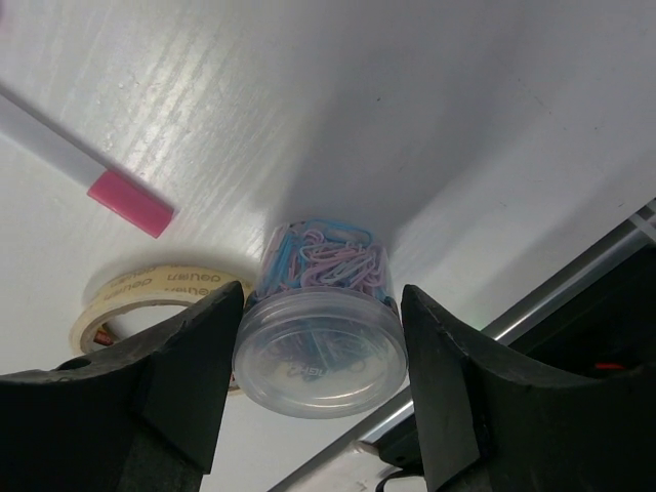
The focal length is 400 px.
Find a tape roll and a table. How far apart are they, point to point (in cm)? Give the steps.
Tape roll: pixel (154, 292), depth: about 17.1 cm
Table: pixel (431, 113), depth: about 14.0 cm
Gap across the image: about 12.9 cm
Depth gap = 17.1 - 14.0 = 3.1 cm
Total distance = sqrt(gap across the image^2 + depth gap^2) = sqrt(12.9^2 + 3.1^2) = 13.3 cm
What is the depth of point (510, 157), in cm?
15.0
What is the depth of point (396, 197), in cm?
15.9
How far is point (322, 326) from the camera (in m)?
0.129
